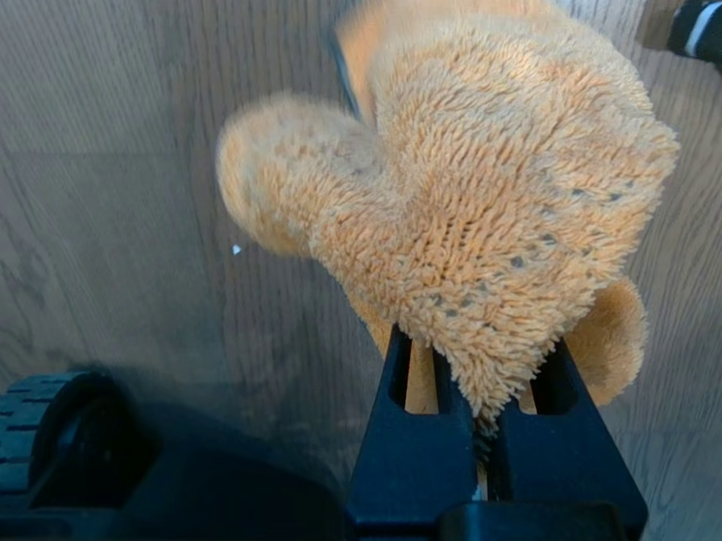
What is the direct line distance between the spot at pixel (222, 27) and the spot at pixel (42, 229) in cm?

23.4 centimetres.

What is the direct line distance between the spot at pixel (696, 500) and the spot at pixel (190, 303) in cm?

62.9 centimetres.

What is the direct line distance between the spot at pixel (217, 131) and the spot at pixel (324, 291) in cm?

16.0 centimetres.

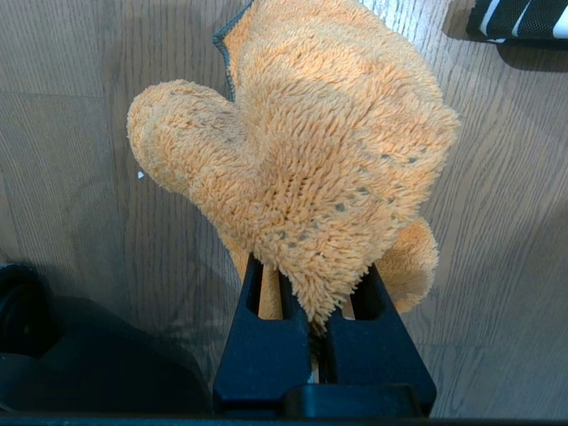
What is the direct line distance between the spot at pixel (102, 242) and the spot at pixel (431, 22) in cm?

44.4 centimetres.

What is the direct line distance between the spot at pixel (75, 277) and the spot at pixel (500, 187) in cm?

54.1 centimetres.

What is the direct line distance between the spot at pixel (470, 58) and the spot at pixel (213, 282) in cm?

39.0 centimetres.

